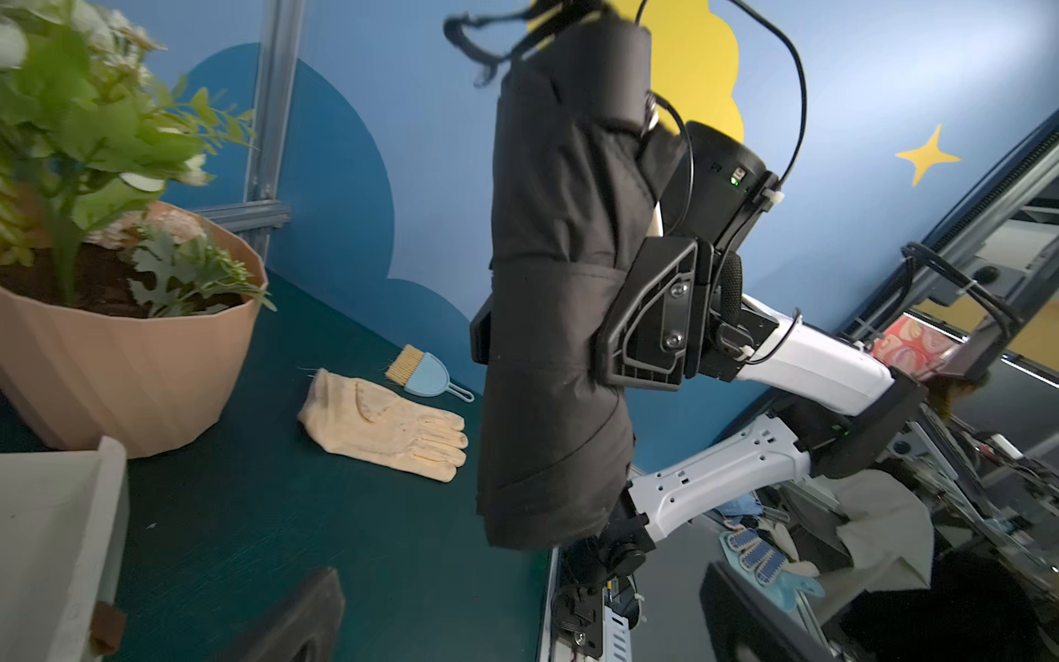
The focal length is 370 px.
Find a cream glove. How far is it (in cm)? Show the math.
Pixel: (389, 421)
Opposite edges: (303, 405), (466, 447)
Size in pixels = √((466 − 303)² + (447 − 405)²) = 168 px
Physical size ≈ 22.8 cm
Distance from the camera = focal length × physical size / size in pixels = 370 × 22.8 / 168 = 50.2 cm
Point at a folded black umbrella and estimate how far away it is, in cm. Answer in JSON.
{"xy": [556, 287], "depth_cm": 11.9}
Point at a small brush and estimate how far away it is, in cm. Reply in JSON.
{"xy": [421, 372], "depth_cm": 65.9}
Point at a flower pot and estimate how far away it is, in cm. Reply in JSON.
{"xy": [144, 366], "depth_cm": 29.3}
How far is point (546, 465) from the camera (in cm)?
13.1
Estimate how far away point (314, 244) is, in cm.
69.0
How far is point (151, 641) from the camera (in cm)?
27.8
